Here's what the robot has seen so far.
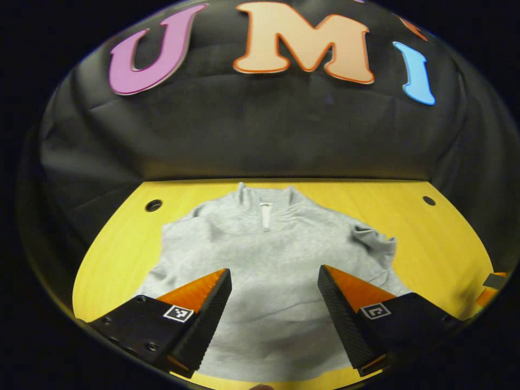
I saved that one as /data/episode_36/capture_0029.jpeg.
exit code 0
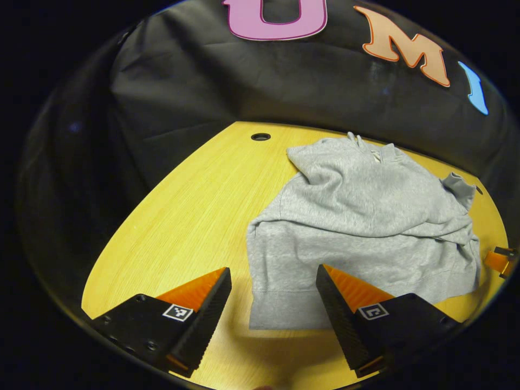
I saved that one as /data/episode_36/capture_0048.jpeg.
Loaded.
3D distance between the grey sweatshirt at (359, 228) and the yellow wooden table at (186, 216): 24.7 cm.
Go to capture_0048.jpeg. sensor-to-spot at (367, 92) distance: 33.5 cm.
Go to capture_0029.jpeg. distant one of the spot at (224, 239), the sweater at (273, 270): The spot at (224, 239).
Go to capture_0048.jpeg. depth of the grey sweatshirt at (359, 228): 19.2 cm.
